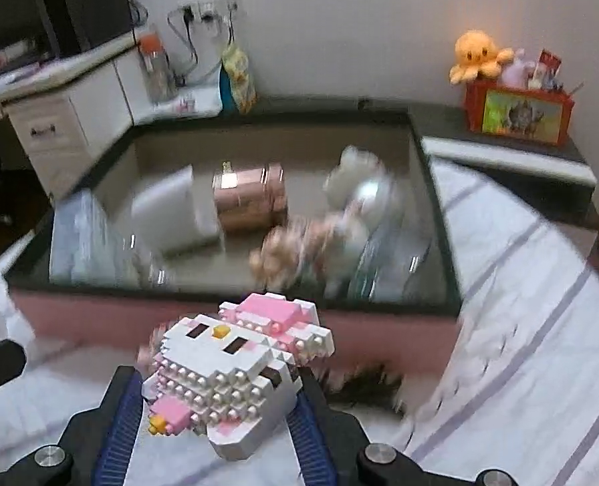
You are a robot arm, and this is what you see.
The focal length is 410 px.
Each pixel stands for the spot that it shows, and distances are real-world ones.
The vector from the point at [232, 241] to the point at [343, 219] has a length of 9.8 centimetres.
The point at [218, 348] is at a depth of 10.6 centimetres.
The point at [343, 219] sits 25.2 centimetres from the camera.
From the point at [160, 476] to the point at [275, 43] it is 138.6 centimetres.
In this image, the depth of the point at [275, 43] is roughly 130.5 centimetres.
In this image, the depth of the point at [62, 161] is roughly 114.8 centimetres.
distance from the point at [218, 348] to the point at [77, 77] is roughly 124.5 centimetres
